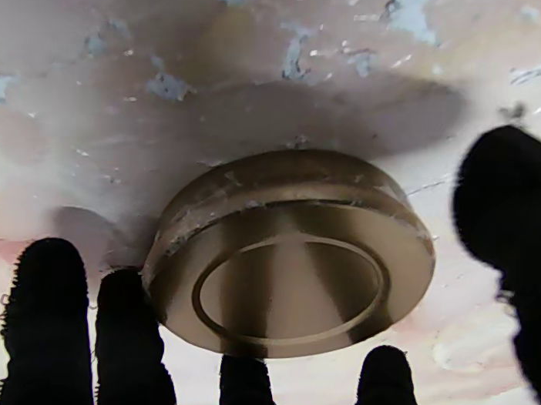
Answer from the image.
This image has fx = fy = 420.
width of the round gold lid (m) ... 0.072
